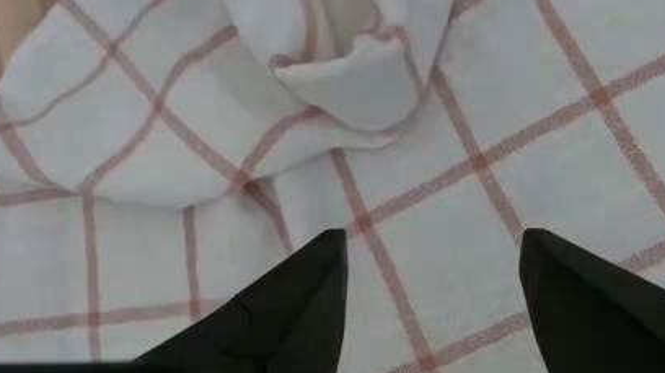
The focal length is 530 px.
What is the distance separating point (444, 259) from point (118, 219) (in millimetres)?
160

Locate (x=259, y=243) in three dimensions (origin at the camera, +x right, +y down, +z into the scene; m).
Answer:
(-0.032, 0.025, 0.245)

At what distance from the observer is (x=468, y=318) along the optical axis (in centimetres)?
21.1

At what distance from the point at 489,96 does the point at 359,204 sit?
2.84 inches

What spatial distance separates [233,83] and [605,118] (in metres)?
0.167

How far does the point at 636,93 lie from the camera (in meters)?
0.196

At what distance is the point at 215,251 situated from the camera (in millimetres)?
252

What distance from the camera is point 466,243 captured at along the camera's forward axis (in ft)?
0.701

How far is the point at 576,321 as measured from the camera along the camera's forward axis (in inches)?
3.12

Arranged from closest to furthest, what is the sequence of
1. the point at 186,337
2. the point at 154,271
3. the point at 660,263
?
1. the point at 186,337
2. the point at 660,263
3. the point at 154,271

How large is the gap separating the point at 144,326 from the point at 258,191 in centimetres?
8.3

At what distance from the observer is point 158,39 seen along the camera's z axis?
0.901 feet

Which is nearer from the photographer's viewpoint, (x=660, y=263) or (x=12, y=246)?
(x=660, y=263)

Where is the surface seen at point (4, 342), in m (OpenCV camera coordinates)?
(-0.162, 0.077, 0.286)

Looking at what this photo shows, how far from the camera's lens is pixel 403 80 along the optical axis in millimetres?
209

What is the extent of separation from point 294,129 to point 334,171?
2.7cm

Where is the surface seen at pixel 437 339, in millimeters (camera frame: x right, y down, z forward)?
(43, 62, 214)

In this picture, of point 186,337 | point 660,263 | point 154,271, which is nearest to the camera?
point 186,337

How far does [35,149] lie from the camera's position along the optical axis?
0.292 meters

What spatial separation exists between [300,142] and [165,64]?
0.086 metres

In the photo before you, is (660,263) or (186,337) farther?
(660,263)

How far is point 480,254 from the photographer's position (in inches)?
8.32

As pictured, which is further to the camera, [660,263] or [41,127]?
[41,127]
